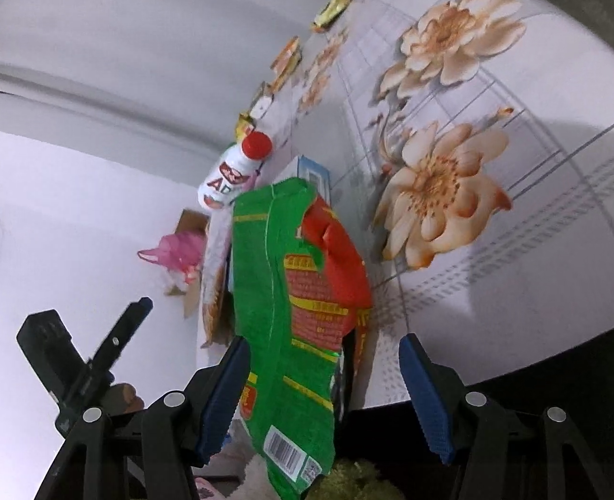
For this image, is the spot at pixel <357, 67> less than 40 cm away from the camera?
Yes
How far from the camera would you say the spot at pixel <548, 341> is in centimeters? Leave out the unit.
7.1
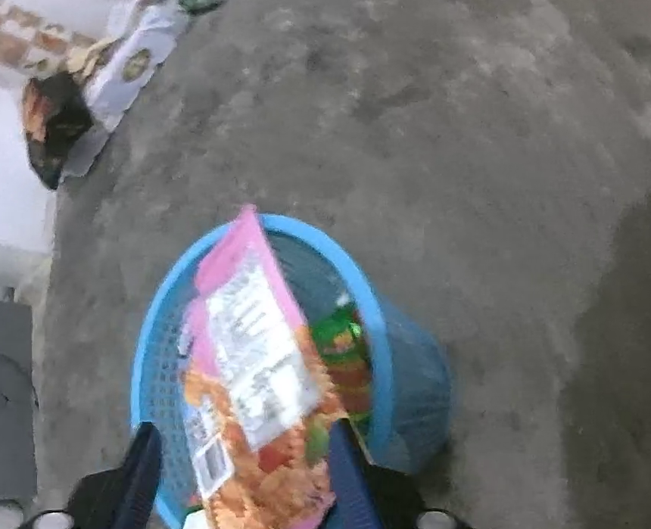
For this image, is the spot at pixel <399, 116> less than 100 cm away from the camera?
Yes
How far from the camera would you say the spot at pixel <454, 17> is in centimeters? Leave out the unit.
54.9
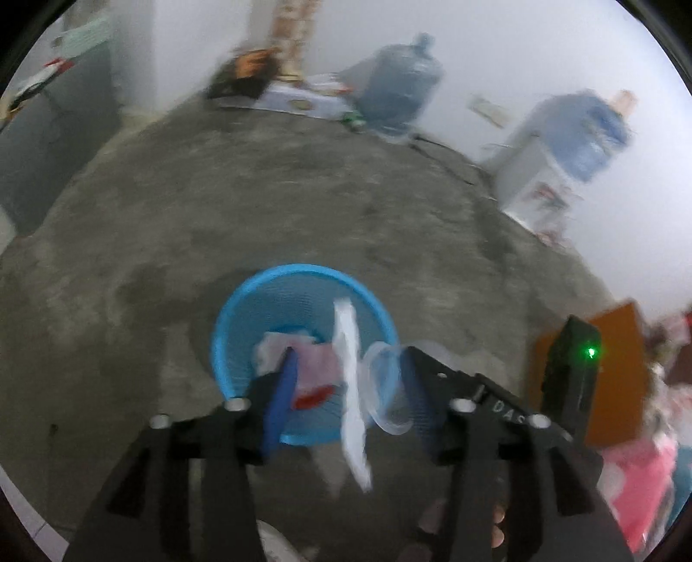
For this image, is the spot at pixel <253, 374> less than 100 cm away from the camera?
Yes
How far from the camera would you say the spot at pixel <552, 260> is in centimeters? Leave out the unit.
104.3
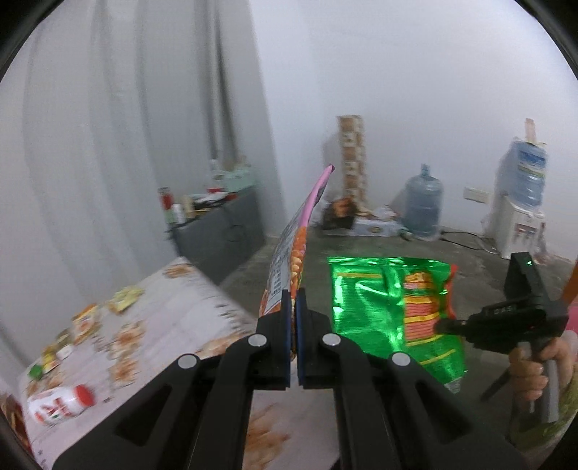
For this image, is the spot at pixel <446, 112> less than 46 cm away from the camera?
No
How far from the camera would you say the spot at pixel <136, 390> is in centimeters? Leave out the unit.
23.5
